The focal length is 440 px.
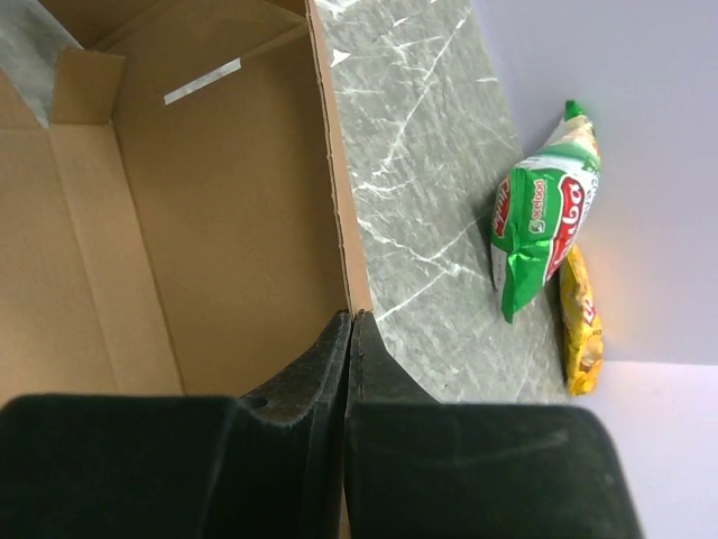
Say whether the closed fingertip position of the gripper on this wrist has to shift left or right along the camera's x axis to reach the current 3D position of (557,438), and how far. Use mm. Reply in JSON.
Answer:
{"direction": "right", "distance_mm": 19}

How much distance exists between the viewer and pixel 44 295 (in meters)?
0.195

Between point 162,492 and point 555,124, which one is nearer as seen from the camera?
point 162,492

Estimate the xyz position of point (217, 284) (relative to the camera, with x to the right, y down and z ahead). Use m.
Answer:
(-0.072, 0.008, 0.212)

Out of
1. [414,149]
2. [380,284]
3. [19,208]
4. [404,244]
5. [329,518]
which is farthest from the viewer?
[414,149]

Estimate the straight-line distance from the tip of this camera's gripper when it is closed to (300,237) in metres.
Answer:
0.053

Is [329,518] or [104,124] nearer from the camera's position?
[329,518]

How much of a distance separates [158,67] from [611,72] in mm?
538

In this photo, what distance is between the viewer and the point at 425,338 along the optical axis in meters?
0.410

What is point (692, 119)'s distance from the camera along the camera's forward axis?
0.519 meters

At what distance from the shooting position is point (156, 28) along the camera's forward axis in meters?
0.193

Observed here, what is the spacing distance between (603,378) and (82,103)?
80.5cm

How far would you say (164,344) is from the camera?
23.1 cm

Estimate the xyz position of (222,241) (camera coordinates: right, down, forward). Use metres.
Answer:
(-0.067, -0.012, 0.205)

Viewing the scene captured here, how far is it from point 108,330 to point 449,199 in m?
0.343

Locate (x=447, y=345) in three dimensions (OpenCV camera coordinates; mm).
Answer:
(79, 77, 436)

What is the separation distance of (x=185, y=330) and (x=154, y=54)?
0.132 m

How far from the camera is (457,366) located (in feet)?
1.467

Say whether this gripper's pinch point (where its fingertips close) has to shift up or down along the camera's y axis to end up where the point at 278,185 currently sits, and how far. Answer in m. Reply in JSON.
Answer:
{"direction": "up", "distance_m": 0.053}

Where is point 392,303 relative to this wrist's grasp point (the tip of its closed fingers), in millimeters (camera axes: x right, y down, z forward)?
(26, 13, 228)

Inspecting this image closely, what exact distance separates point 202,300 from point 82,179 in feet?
0.266

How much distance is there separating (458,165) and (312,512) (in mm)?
456

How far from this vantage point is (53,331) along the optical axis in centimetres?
19.6

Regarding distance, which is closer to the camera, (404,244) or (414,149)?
(404,244)

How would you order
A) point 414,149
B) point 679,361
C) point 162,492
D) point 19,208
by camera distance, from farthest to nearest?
1. point 679,361
2. point 414,149
3. point 19,208
4. point 162,492

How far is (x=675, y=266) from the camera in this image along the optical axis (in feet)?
2.066

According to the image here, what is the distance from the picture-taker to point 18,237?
19.0cm
